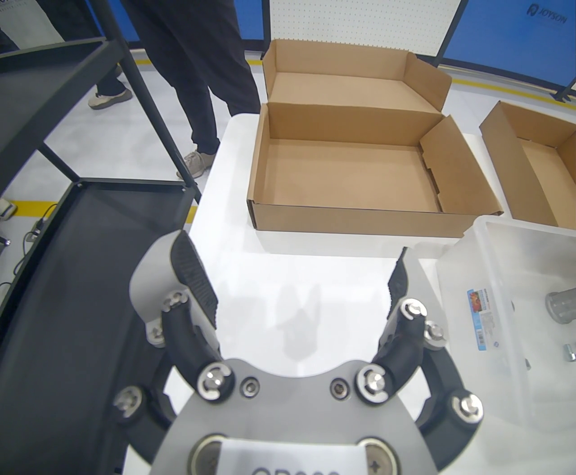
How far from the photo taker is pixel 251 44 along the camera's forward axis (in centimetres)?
153.4

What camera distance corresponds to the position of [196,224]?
1.007 feet

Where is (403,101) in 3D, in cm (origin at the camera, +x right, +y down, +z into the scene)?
(22.0, -25.6, 38.5)

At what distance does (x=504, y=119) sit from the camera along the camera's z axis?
371 mm

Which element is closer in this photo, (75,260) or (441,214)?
(441,214)

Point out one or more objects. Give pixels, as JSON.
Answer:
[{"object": "bin", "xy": [496, 251]}]

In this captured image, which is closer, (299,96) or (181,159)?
(299,96)

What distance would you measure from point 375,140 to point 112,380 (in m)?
0.670

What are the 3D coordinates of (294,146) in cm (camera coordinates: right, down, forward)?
(1.8, -16.8, 38.7)

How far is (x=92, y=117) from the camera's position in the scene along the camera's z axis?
1.319 meters

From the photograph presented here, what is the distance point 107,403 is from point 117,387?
0.097ft

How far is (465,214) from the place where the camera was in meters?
0.259

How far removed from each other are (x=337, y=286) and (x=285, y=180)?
187 millimetres

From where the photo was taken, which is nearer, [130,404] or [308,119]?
[130,404]

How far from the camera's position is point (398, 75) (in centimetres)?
46.7

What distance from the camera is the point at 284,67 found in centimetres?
45.6

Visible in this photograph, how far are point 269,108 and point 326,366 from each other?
1.236ft

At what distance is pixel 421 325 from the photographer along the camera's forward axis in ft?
0.246
